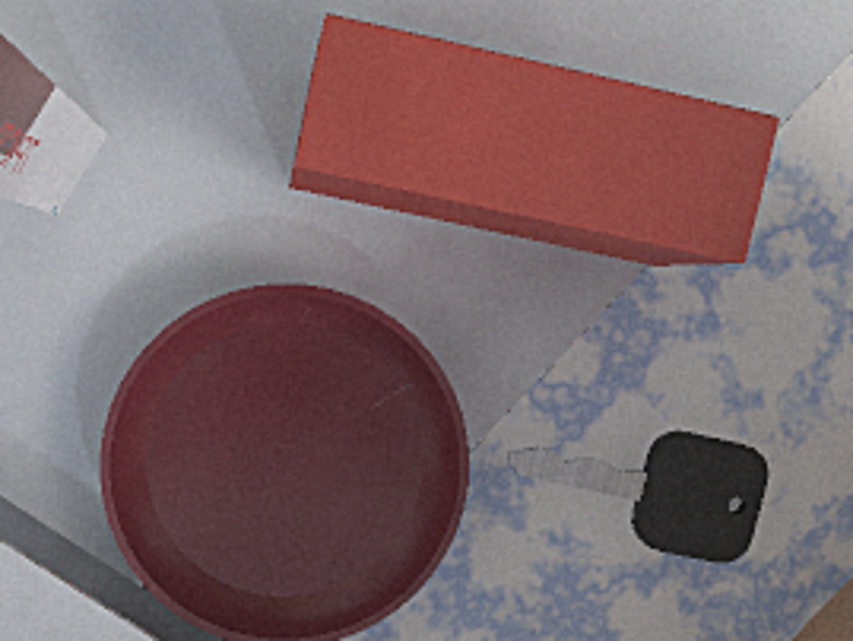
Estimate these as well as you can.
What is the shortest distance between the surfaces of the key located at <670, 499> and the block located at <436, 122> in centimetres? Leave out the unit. 4
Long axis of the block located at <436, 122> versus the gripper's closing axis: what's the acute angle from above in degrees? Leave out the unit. 11
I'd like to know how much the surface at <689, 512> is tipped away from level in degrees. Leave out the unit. 0
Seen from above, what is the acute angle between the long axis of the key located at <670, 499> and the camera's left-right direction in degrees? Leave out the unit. 13
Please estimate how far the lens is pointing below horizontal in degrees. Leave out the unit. 81
